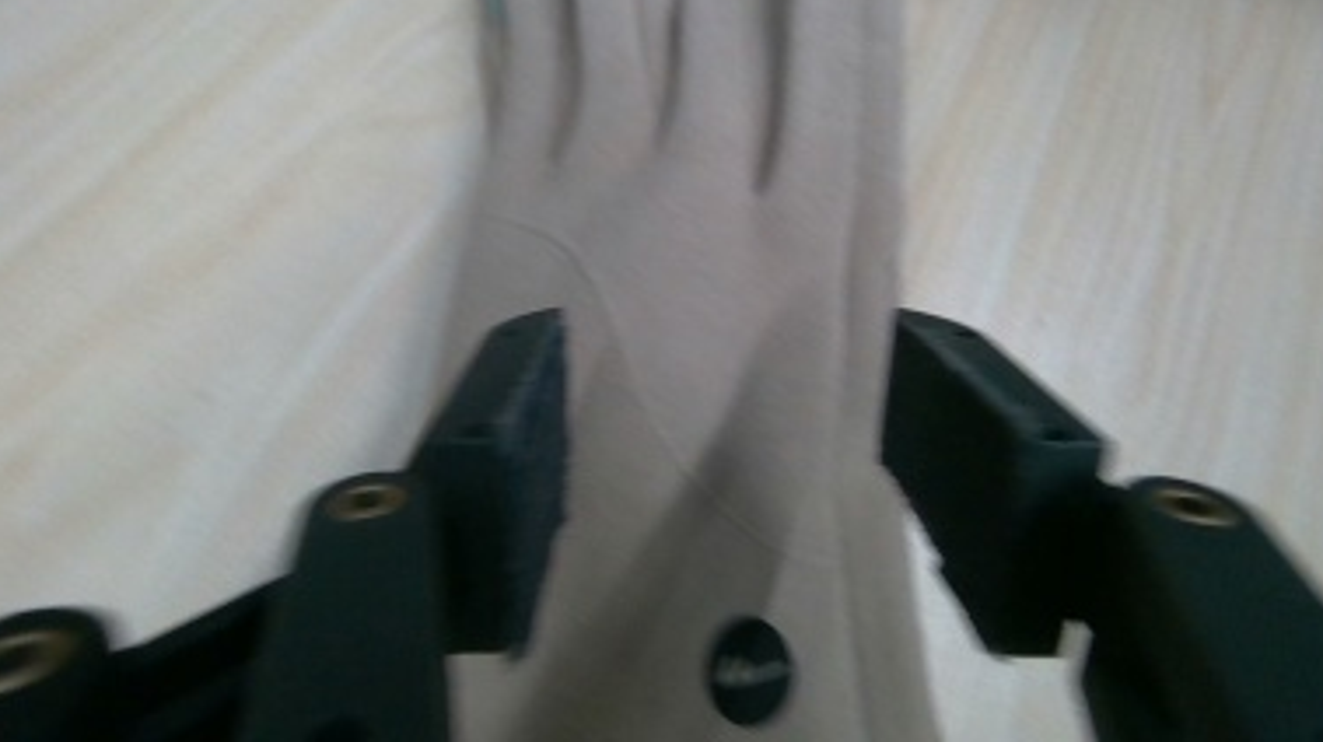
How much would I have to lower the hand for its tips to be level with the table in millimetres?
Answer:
47 mm
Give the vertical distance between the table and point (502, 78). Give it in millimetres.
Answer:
0 mm
